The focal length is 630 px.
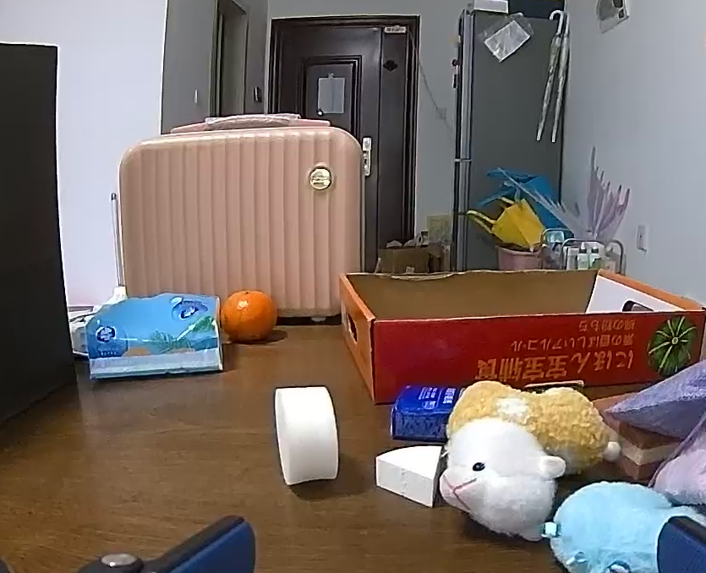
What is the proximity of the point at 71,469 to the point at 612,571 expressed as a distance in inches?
14.15

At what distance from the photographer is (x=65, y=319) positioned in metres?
0.580

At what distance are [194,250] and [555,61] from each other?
2905mm

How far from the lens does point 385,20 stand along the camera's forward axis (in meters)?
4.811

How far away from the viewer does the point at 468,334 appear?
0.509m

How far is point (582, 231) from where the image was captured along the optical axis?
2678 millimetres

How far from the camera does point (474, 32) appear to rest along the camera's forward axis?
3.131 meters

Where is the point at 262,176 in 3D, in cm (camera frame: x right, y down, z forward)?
(-10.9, -13.2, 74.3)

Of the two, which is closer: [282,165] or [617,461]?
[617,461]

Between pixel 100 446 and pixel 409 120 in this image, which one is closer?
pixel 100 446

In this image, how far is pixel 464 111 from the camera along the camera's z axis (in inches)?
126.80

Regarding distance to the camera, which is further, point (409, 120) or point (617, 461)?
point (409, 120)

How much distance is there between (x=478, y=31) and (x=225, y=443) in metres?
3.141

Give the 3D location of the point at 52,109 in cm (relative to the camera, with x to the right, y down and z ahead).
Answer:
(-29.1, -17.4, 54.3)

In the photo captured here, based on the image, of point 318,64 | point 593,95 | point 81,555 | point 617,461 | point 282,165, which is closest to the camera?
point 81,555

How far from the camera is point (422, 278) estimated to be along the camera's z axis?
2.394 feet

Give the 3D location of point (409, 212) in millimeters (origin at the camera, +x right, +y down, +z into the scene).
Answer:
(450, -604, 5125)

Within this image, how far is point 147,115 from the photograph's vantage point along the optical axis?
286.4cm

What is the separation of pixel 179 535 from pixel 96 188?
115.51 inches

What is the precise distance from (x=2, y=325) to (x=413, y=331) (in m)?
0.356

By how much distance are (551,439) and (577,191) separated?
9.234 feet

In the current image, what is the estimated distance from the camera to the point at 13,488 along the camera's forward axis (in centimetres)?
38.0

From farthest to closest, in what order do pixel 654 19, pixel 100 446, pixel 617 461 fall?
pixel 654 19
pixel 100 446
pixel 617 461
